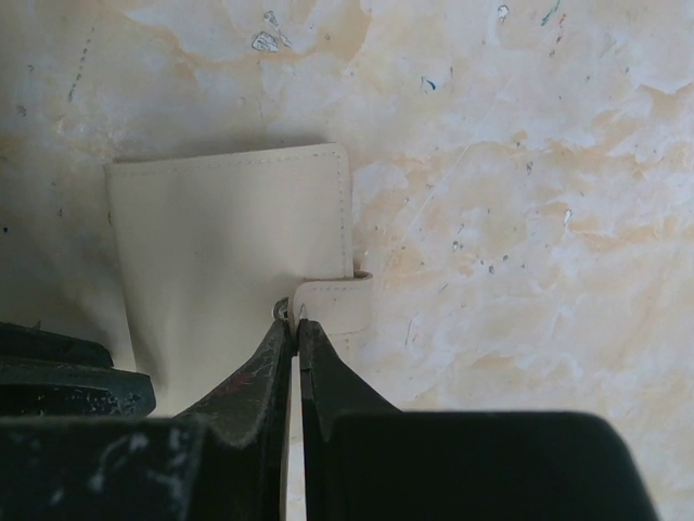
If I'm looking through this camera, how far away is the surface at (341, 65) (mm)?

about 154 mm

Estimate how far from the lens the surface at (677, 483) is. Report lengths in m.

about 0.287 m

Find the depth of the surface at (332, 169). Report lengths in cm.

about 15.0 cm

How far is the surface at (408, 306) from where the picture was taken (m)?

about 0.190 m

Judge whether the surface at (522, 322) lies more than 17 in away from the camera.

no

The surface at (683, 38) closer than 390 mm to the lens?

yes

